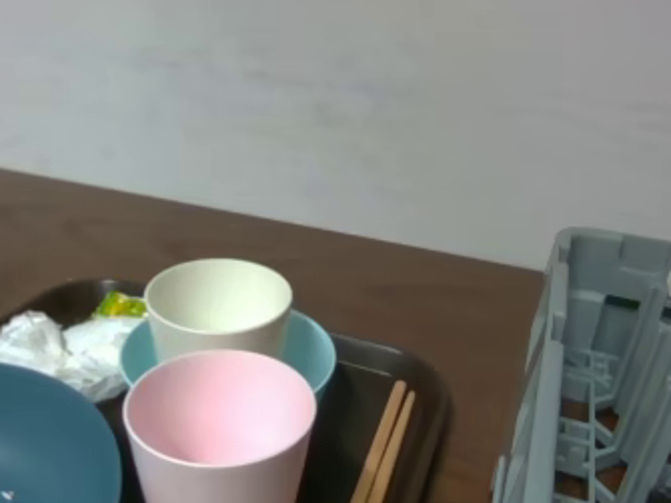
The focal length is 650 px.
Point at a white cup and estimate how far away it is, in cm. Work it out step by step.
Position in the image: (219, 301)
Edge pixels: (149, 312), (289, 305)
Size in the image = √((289 - 149)² + (312 - 305)²) = 140 px
Actual size ≈ 7.0 cm
Depth = focal length · actual size / size in the image = 650 · 7.0 / 140 = 32.5 cm
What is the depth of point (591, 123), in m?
0.53
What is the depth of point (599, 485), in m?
0.33
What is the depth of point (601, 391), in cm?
41.1
